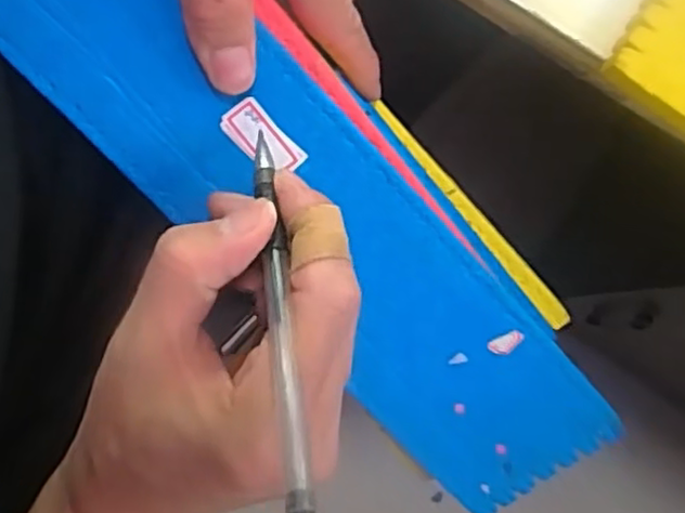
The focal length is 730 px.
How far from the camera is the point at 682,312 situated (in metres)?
0.661

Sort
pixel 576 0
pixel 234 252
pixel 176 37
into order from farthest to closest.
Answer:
pixel 576 0 > pixel 176 37 > pixel 234 252

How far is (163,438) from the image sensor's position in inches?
9.35

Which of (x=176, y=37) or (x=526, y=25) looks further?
(x=526, y=25)

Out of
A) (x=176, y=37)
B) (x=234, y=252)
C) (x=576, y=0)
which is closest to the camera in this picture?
(x=234, y=252)

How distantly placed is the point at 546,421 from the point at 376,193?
12.8 centimetres

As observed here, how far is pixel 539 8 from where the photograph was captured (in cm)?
29.5

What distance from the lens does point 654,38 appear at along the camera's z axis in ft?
0.932

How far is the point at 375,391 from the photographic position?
32.6cm

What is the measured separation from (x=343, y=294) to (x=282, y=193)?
0.041 metres

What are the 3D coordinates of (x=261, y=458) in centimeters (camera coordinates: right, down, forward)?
(-2.5, 5.9, 22.7)

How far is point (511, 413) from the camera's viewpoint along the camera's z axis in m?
0.333

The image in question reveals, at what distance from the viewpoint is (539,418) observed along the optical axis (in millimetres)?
334

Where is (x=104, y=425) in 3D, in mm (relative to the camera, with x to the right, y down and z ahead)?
(-82, 57, 248)

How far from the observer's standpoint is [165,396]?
0.238 m

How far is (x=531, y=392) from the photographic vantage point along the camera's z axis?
0.328m

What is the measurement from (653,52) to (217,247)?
0.182 meters

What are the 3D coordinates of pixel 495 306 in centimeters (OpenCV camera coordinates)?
(6.1, 1.9, 31.2)

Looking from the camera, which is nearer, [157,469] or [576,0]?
[157,469]

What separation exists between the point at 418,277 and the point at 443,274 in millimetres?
10

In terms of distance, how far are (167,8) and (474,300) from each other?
170 mm

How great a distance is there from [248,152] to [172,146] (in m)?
0.030
